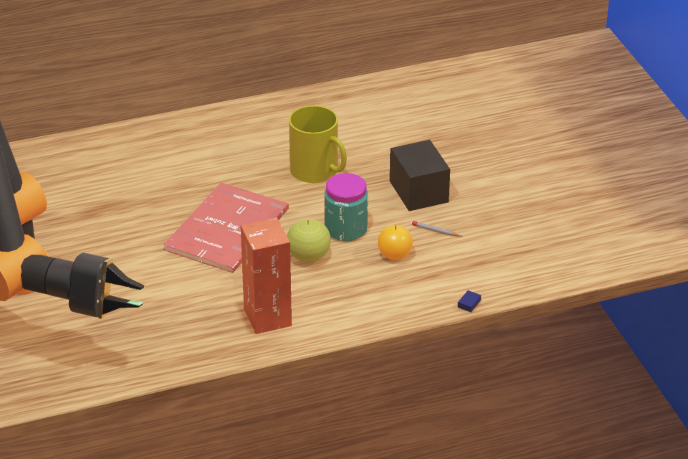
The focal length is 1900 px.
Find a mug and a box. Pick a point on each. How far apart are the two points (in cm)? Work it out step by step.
Mug: at (314, 144), depth ≈ 346.4 cm
Box: at (419, 175), depth ≈ 340.8 cm
Offset in the image plane ≈ 19.8 cm
Depth offset = 346.4 − 340.8 = 5.6 cm
Distance = √(offset in the image plane² + depth offset²) = √(19.8² + 5.6²) = 20.6 cm
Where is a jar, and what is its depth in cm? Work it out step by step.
Pixel: (346, 206)
Edges: (346, 173), (346, 240)
Size in the image = 240 − 173 = 67 px
True size ≈ 12.0 cm
Depth = focal length × true size ÷ size in the image = 1900 × 12.0 ÷ 67 = 340.3 cm
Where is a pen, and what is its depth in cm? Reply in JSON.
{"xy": [435, 229], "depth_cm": 340.0}
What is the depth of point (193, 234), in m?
3.38
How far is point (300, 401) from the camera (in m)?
4.04
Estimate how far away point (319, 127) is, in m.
3.54
